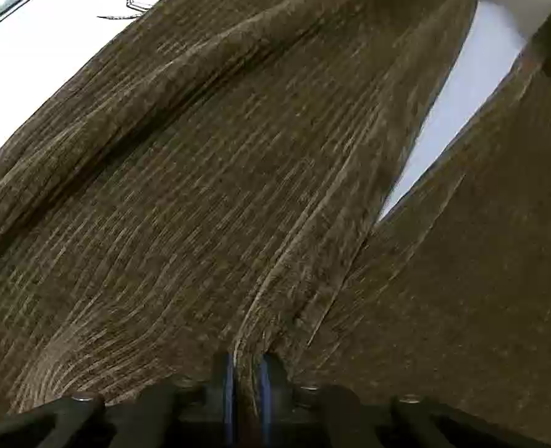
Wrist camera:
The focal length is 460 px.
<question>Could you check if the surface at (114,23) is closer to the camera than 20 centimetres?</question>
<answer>No</answer>
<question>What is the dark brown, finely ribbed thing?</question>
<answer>It is a piece of folded cloth, possibly a garment.</answer>
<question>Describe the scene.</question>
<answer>Dark brown ribbed fabric fills most of the view, lying in folds over a pale surface. A little of that surface shows at the upper left and upper right. Dark, blurry gripper parts are visible along the bottom edge.</answer>
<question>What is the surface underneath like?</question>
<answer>A pale, whitish surface.</answer>
